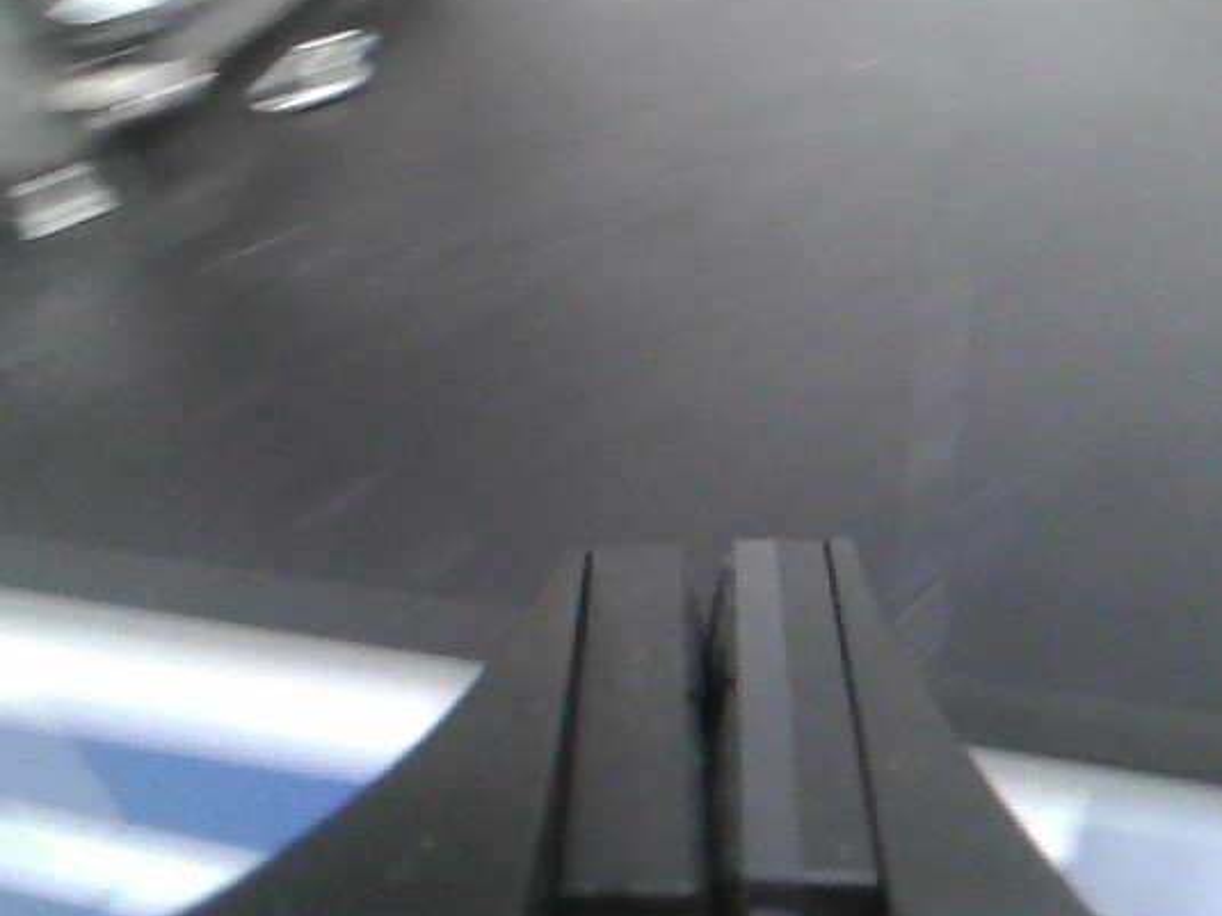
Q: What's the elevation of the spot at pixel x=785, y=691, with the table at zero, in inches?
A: 6.1 in
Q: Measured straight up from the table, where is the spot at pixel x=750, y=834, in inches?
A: 6.3 in
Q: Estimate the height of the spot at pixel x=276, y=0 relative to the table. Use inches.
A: 1.5 in
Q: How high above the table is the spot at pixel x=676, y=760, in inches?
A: 6.1 in
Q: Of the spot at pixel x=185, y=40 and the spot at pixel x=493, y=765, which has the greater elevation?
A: the spot at pixel x=493, y=765
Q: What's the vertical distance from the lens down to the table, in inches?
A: 9.1 in
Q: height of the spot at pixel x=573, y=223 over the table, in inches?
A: 0.0 in
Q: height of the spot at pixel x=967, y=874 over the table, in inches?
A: 6.4 in
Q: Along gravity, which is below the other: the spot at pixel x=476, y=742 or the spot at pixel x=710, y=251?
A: the spot at pixel x=710, y=251
